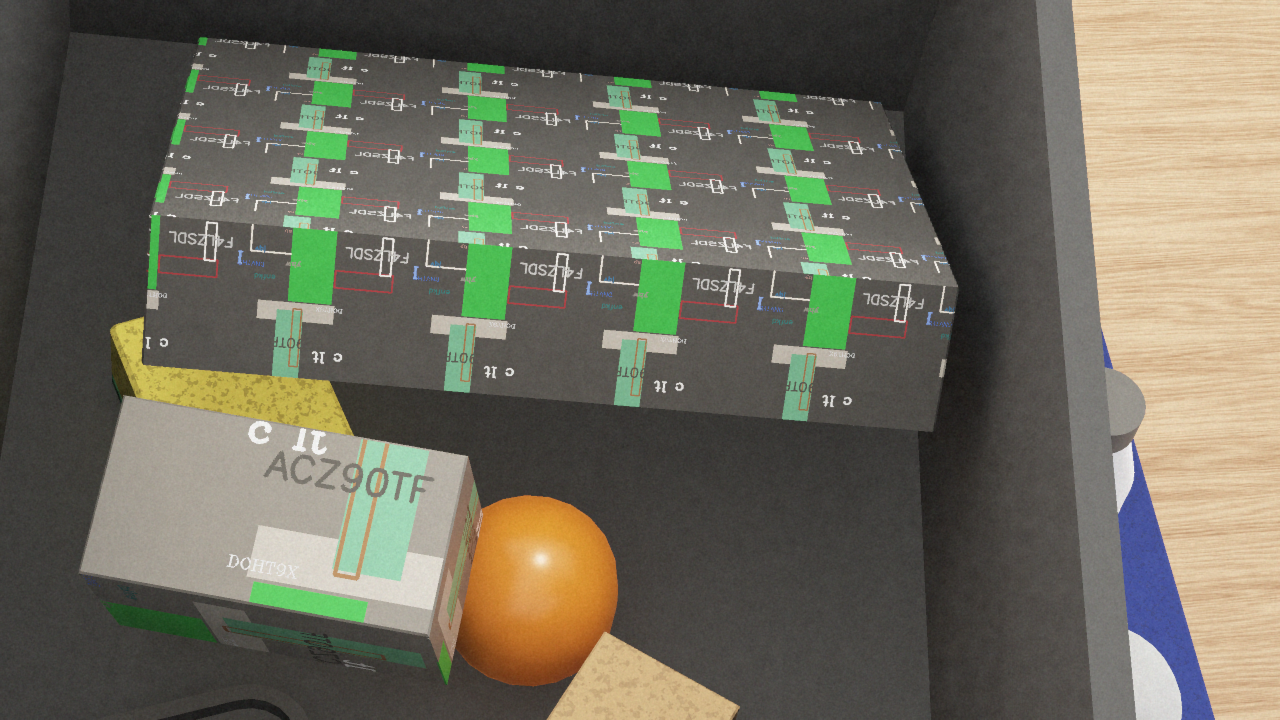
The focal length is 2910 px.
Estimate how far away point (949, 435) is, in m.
1.153
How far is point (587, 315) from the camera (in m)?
1.053
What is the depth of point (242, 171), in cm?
107.9
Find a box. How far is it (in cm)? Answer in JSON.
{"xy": [545, 238], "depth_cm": 105.3}
